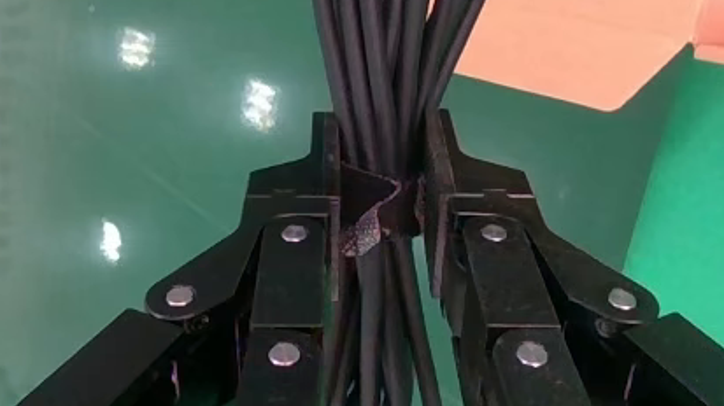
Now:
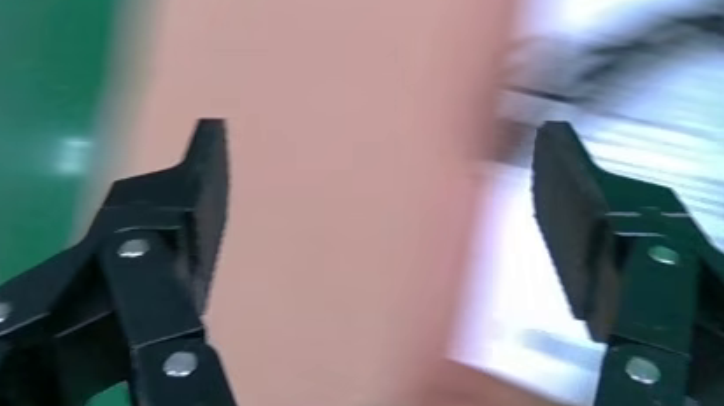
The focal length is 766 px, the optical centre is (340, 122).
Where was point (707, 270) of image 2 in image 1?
on the gripper
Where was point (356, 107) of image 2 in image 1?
out of view
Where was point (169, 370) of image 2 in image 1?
on the gripper
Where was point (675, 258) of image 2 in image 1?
on the gripper
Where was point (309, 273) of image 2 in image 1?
out of view
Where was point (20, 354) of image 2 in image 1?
on the gripper
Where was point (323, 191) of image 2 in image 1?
out of view
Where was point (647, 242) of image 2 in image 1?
on the gripper
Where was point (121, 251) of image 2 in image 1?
on the gripper
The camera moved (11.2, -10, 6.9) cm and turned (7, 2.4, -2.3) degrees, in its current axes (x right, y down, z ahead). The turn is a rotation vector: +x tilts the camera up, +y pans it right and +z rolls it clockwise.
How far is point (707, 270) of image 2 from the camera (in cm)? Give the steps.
Same point in image 1: it moves with the camera, so can't triangulate
Depth by eye ≈ 11.5 cm
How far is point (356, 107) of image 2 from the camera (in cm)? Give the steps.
Same point in image 1: out of view, so can't triangulate
Depth by eye ≈ 38.7 cm
